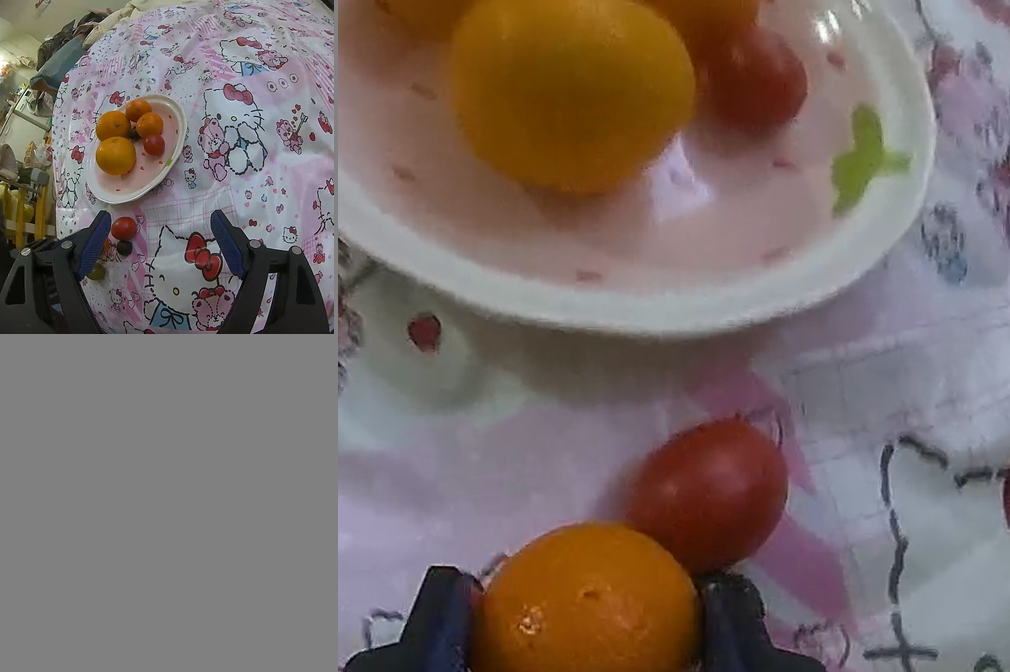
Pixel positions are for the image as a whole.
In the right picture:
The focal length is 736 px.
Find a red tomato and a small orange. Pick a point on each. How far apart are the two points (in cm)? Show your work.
Red tomato: at (709, 491), depth ≈ 15.2 cm
Small orange: at (584, 667), depth ≈ 10.6 cm
Difference across the image ≈ 3.4 cm
Depth difference = 15.2 − 10.6 = 4.6 cm
Distance = √(difference across the image² + depth difference²) = √(3.4² + 4.6²) = 5.7 cm
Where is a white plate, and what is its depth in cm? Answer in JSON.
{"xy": [613, 293], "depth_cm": 16.4}
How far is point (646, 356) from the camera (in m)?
0.179
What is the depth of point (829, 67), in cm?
21.3
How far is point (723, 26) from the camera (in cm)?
19.8
